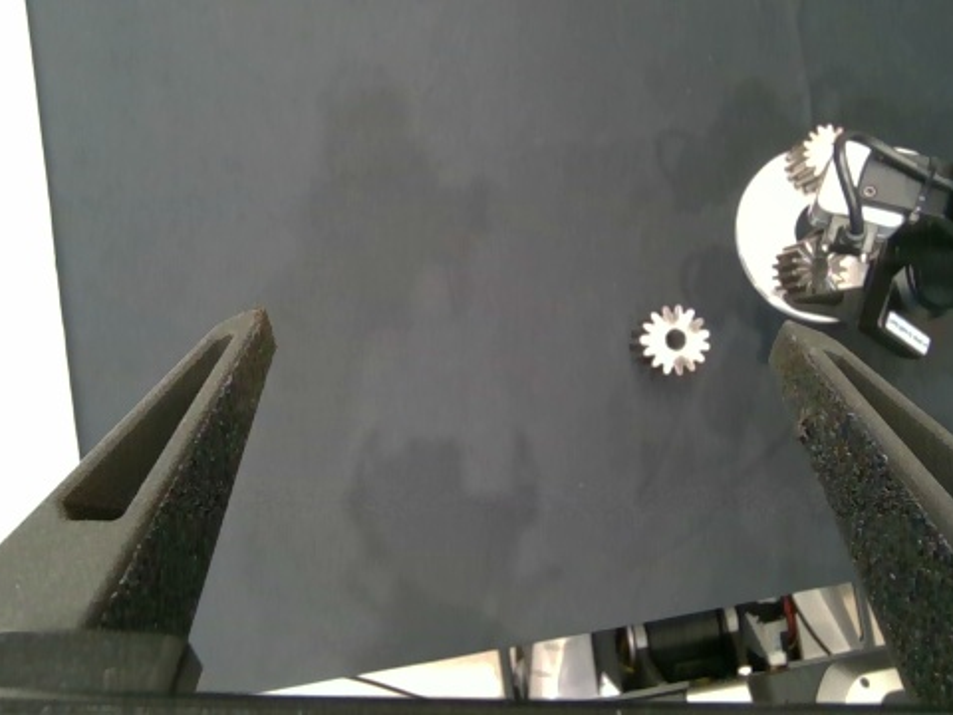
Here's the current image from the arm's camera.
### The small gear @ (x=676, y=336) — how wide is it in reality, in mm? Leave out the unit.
49

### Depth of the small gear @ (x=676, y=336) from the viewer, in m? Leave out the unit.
0.47

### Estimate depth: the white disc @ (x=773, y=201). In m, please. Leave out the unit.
0.50

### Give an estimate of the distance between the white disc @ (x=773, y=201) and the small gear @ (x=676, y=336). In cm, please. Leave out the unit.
14

